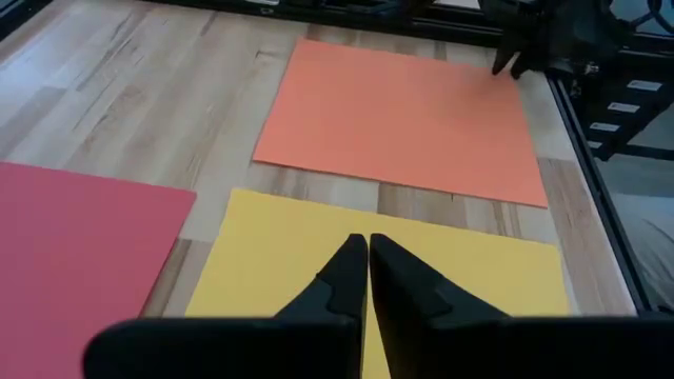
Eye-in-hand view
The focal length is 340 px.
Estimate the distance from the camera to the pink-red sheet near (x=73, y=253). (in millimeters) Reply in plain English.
282 millimetres.
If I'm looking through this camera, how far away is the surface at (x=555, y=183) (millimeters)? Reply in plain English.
Close to 365 millimetres.
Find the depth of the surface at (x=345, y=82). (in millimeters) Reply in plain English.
440 millimetres, roughly.
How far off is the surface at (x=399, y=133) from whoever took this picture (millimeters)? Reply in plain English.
Its depth is about 392 millimetres.
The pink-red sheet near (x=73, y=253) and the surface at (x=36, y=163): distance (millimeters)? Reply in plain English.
Best guess: 119 millimetres.
